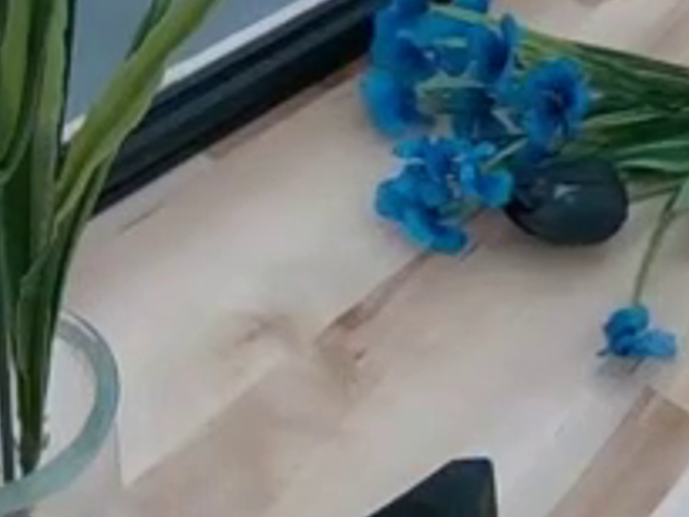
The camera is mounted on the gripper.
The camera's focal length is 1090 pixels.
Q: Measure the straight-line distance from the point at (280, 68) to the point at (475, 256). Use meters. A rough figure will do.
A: 0.12 meters.
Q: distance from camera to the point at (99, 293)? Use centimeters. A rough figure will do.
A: 42 centimeters.
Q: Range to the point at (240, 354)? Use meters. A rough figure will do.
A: 0.40 meters.
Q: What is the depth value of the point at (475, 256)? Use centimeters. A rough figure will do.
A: 43 centimeters.
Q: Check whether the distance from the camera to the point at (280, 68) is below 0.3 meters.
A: No.
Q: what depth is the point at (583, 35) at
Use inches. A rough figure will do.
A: 21 inches.
